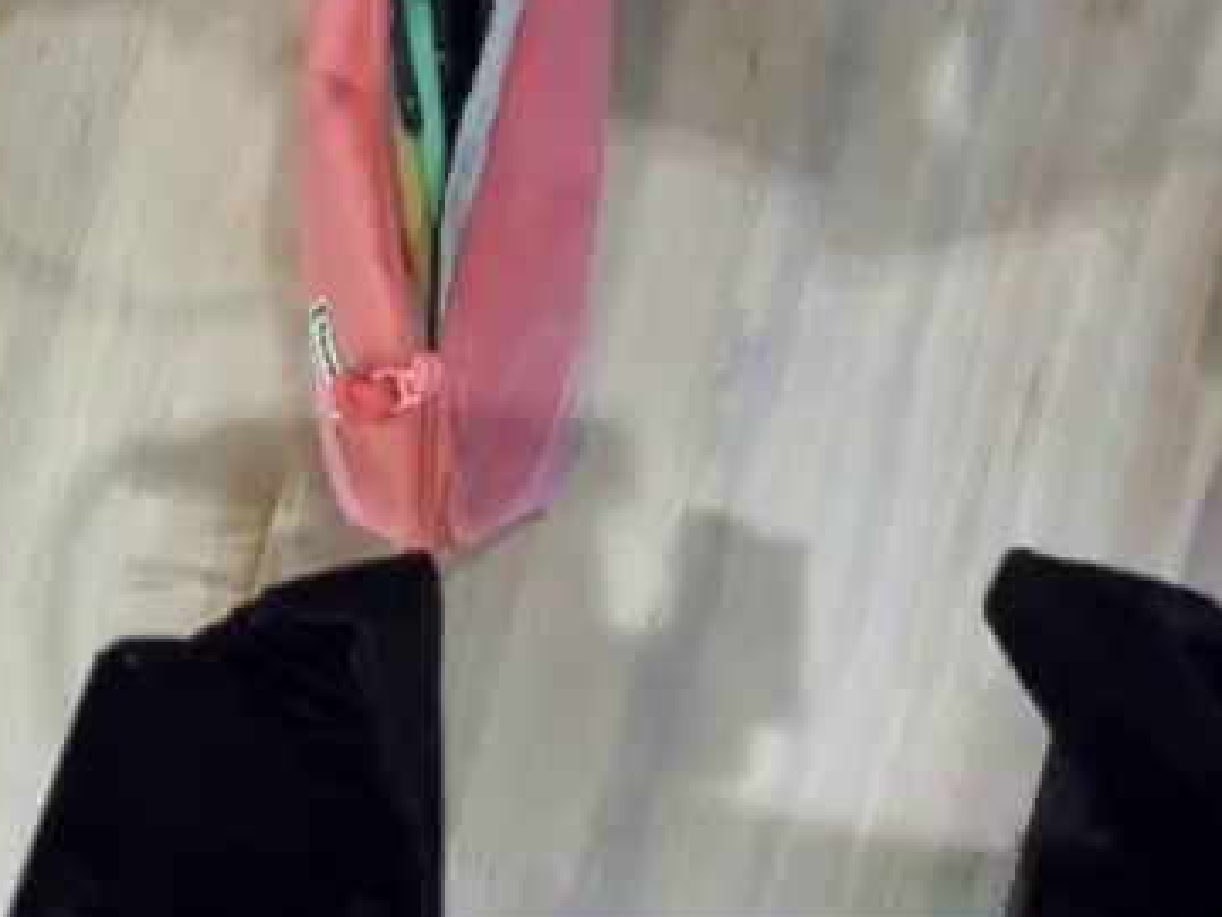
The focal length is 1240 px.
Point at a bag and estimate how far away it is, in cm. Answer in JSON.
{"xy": [439, 361], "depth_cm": 34.3}
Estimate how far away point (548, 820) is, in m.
0.434
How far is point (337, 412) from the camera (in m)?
0.384
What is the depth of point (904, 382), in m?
0.444
